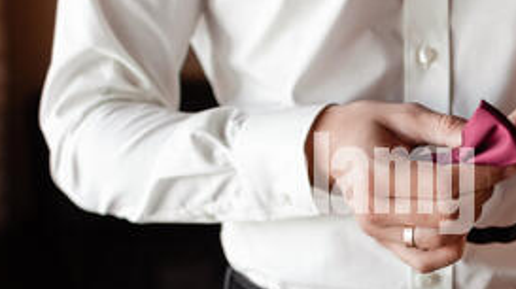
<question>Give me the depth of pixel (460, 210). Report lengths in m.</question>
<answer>Around 0.811 meters</answer>
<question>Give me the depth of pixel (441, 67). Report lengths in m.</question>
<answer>Around 0.947 meters</answer>
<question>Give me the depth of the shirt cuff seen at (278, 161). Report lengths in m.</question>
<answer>Around 0.882 meters</answer>
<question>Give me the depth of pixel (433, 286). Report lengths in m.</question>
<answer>Around 0.984 meters</answer>
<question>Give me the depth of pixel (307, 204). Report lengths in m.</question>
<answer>Around 0.901 meters</answer>
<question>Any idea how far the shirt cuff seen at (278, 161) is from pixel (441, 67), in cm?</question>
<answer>Around 16.8 centimeters</answer>
